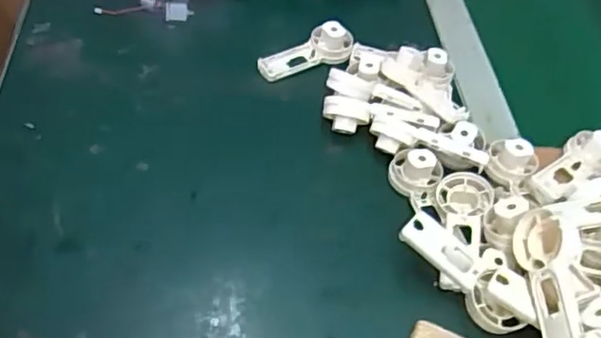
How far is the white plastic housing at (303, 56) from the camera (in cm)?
54.9
